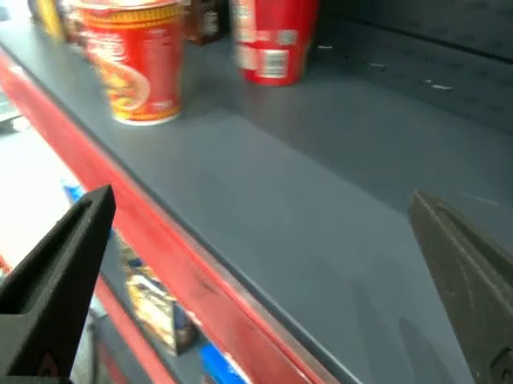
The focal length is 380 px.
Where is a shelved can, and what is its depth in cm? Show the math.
Position in the image: (274, 24)
Endpoints: (236, 42), (310, 42)
Apparent size = 310 - 236 = 74 px
True size ~ 8.2 cm
Depth = focal length * true size / apparent size = 380 * 8.2 / 74 = 42.1 cm
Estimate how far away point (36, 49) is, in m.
0.54
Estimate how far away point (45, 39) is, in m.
0.57
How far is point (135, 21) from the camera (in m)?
0.32
